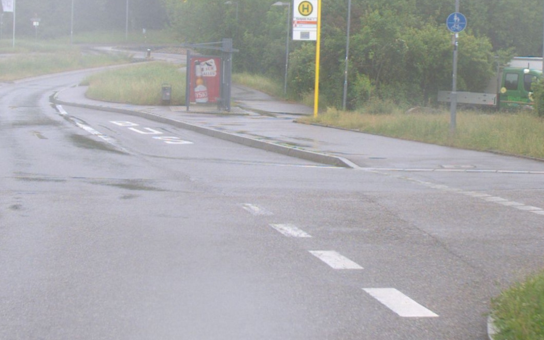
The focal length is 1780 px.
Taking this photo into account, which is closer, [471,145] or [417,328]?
[417,328]

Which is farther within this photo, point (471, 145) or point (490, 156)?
point (471, 145)

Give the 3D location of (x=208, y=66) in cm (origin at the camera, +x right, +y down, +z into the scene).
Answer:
(-248, -399, 6880)

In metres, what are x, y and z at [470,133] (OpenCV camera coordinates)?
(4.15, -0.76, 37.08)

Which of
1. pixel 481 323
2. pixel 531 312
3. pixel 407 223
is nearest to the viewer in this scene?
pixel 531 312

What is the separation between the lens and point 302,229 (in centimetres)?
1837

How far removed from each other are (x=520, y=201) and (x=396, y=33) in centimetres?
4579

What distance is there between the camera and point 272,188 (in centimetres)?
2461

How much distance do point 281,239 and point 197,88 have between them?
183 ft

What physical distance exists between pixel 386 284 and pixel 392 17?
5417cm

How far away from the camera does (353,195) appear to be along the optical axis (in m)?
23.3

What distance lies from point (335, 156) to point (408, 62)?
35245 millimetres

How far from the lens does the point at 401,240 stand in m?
17.2

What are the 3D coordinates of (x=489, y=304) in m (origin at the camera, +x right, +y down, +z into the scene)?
(1.50, 0.92, 12.26)

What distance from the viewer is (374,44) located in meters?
66.3

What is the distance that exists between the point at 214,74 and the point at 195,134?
80.9 ft

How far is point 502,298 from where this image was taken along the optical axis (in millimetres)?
12785

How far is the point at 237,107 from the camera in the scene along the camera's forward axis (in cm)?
6459

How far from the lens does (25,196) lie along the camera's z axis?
22.8m

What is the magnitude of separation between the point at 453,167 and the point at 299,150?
22.0 ft

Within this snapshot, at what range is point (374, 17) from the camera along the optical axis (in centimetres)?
6935

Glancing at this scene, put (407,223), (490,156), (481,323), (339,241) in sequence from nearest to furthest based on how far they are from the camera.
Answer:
(481,323), (339,241), (407,223), (490,156)
